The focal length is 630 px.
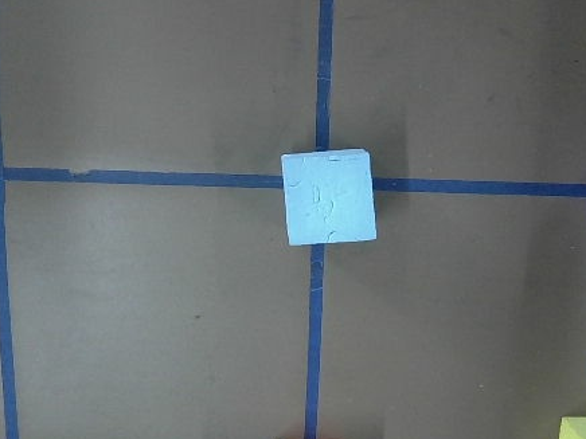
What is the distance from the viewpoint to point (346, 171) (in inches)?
16.37

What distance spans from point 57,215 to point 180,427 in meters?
0.197

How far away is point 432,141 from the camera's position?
47.1 centimetres

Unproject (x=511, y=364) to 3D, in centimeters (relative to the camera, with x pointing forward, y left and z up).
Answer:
(49.9, -17.7, -11.8)

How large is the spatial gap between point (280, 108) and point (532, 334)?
0.881 ft

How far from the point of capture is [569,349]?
497 mm

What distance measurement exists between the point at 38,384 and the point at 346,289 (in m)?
0.260

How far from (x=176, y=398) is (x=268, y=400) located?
74 millimetres

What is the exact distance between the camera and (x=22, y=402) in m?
0.507

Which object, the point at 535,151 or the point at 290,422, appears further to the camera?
the point at 290,422

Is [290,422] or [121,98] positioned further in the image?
[290,422]

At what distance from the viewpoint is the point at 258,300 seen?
19.36 inches

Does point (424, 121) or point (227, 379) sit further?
point (227, 379)

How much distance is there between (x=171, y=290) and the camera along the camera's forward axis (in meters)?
0.491

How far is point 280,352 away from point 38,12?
31.1 centimetres

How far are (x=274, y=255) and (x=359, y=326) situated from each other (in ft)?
0.292

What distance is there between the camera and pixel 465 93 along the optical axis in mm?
465

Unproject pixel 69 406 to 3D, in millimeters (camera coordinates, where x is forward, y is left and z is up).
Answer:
(507, 182, -152)

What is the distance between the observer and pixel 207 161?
18.68 inches

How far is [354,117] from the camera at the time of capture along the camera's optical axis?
469 millimetres

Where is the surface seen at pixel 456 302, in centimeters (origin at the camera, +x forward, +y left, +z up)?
(49.1, -12.9, -6.6)
